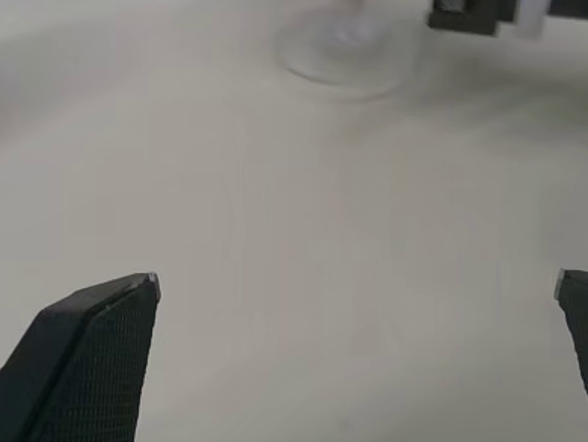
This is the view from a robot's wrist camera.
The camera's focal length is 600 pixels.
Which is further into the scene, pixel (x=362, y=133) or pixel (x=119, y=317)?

Pixel (x=362, y=133)

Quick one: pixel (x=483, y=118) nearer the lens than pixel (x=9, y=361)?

Nope

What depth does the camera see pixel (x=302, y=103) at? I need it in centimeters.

27.3 cm

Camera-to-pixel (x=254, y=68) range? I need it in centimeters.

28.8 cm

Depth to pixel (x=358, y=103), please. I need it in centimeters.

27.5 cm

